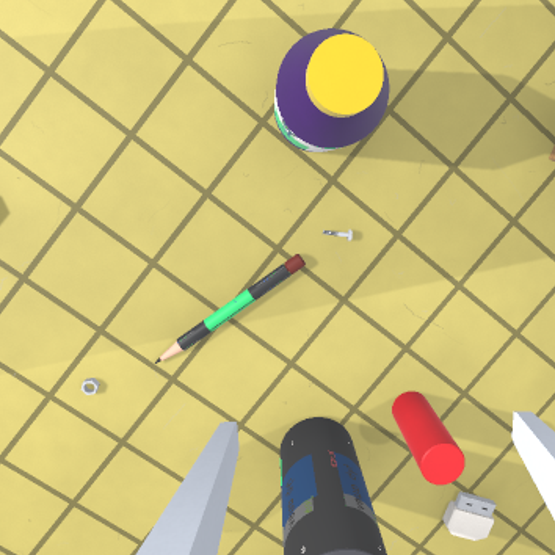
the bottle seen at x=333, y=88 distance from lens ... 7.6 inches
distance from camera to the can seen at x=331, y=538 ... 9.5 inches
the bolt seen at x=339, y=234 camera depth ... 12.9 inches
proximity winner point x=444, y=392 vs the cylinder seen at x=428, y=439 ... the cylinder seen at x=428, y=439
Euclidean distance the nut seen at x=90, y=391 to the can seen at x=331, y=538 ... 7.6 inches
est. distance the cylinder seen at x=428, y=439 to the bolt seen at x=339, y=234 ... 5.5 inches
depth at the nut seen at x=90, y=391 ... 13.8 inches
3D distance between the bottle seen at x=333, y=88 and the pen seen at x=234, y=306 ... 6.9 inches
